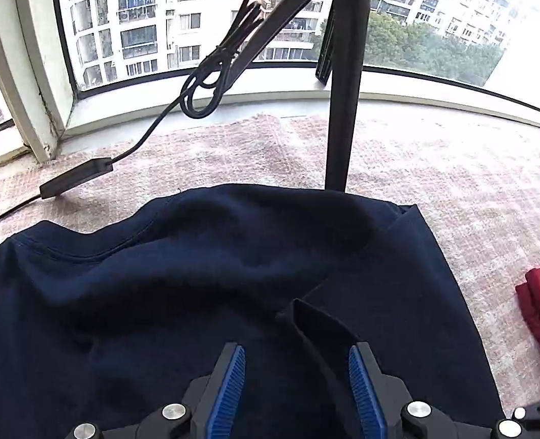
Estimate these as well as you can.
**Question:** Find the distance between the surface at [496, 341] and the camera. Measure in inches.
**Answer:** 7.2in.

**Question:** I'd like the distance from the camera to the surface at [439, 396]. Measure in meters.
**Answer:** 0.136m.

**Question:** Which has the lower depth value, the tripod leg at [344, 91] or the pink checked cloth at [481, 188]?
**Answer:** The tripod leg.

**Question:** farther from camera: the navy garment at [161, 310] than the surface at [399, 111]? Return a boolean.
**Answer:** False

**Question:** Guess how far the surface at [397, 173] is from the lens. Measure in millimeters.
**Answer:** 274mm.

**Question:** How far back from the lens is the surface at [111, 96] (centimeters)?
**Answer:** 27.3cm.

